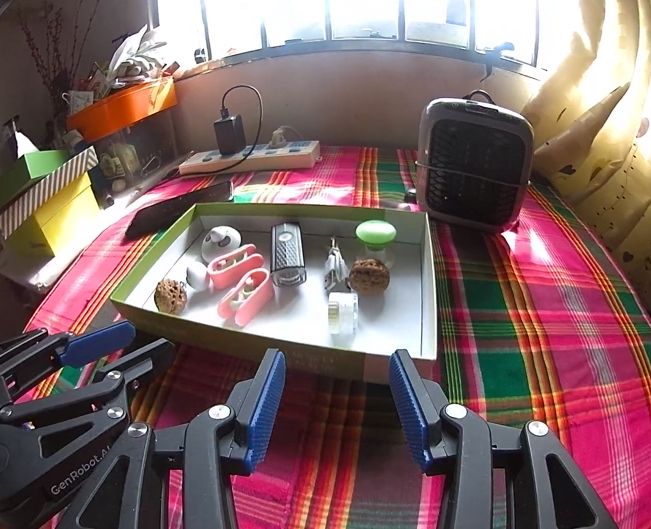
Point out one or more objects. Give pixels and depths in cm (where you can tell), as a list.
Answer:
- white power strip (254,159): 43.4 cm
- shallow green-rimmed box (430,280): 18.3 cm
- wrinkled walnut (170,297): 19.5 cm
- white ribbed wheel (342,312): 17.3 cm
- round white panda-faced gadget (221,242): 25.1 cm
- dark phone (178,210)

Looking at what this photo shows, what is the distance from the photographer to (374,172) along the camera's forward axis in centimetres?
40.6

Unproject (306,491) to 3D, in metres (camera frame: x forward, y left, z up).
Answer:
(0.112, 0.011, -0.116)

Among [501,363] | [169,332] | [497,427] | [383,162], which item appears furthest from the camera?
[383,162]

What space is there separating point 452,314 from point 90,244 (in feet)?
1.578

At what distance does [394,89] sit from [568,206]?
37.5 cm

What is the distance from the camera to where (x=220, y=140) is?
0.440 m

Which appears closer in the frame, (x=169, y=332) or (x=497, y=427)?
(x=497, y=427)

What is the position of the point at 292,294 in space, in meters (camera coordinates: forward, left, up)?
(0.220, 0.026, -0.023)

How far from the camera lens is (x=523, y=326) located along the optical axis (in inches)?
7.00

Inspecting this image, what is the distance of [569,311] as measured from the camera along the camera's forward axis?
0.597 feet

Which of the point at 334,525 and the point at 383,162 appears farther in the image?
the point at 383,162

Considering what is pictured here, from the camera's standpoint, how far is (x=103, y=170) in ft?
1.608

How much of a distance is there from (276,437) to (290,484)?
1.13 inches

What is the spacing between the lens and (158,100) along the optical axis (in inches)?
18.03

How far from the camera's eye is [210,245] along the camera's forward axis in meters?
0.253

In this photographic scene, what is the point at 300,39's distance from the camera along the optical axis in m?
0.445
